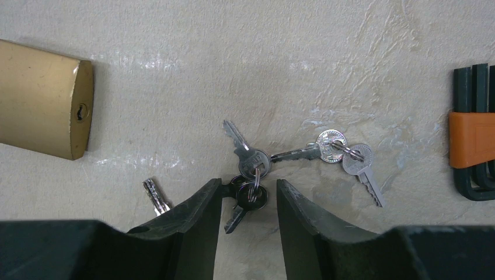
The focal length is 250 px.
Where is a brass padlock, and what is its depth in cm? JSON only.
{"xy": [45, 78], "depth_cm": 12.9}
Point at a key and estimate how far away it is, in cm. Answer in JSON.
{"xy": [356, 167], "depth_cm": 14.8}
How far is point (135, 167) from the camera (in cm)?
15.6
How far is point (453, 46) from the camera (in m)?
0.134
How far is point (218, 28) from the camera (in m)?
0.137
